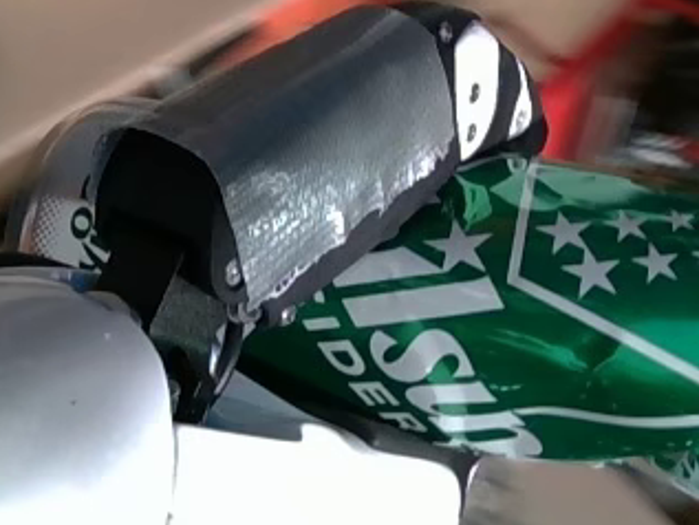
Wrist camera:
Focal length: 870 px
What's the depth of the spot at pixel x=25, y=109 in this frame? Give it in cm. Around 33.0 cm.
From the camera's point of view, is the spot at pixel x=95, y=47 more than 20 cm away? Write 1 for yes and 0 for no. 1
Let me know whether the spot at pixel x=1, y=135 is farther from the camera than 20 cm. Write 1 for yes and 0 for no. 1
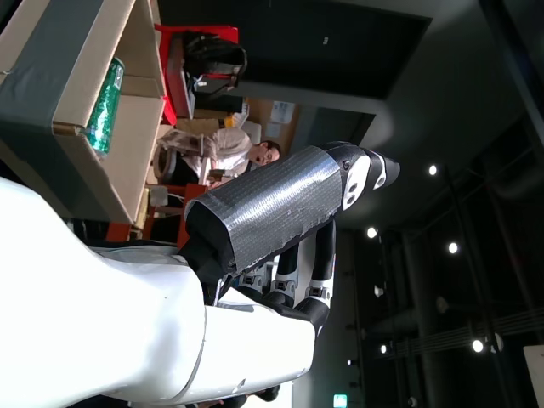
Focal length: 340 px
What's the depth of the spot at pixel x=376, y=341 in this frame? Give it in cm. Around 524.7 cm.
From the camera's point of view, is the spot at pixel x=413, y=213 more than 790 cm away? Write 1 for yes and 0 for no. 0
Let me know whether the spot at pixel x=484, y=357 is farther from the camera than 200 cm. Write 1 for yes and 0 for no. 1
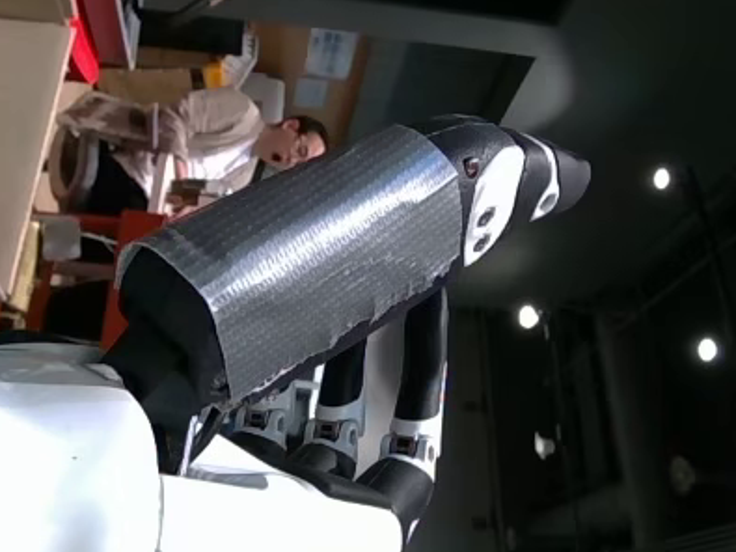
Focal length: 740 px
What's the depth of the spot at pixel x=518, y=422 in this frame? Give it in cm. Around 576.9 cm.
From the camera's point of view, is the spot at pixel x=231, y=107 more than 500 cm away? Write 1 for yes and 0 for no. 0
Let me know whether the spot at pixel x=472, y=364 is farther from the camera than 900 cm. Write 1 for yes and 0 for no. 0
